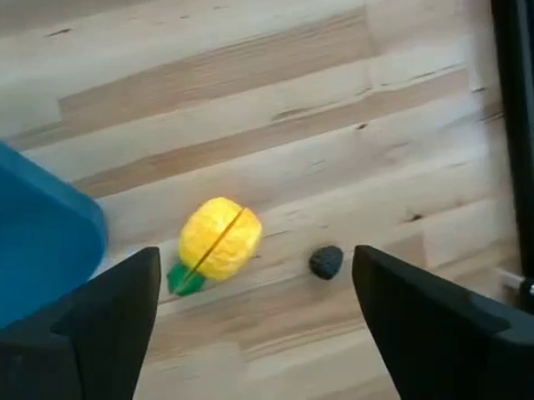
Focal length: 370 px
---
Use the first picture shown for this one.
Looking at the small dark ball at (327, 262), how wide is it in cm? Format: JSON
{"result_cm": 2.6}
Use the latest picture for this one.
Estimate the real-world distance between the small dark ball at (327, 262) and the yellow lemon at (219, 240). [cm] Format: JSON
{"result_cm": 9.2}
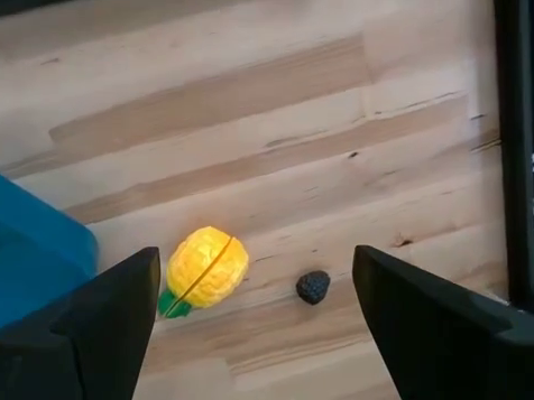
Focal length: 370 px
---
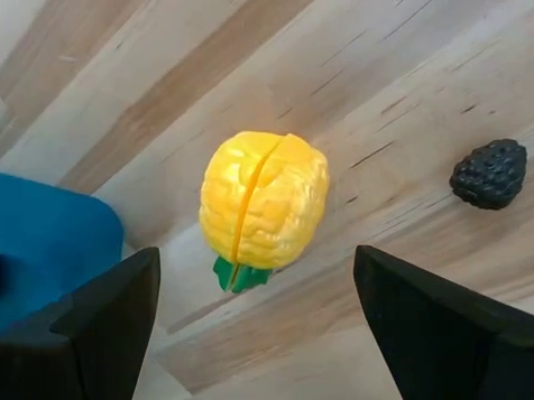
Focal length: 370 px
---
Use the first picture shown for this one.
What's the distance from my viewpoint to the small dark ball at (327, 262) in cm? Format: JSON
{"result_cm": 26.9}
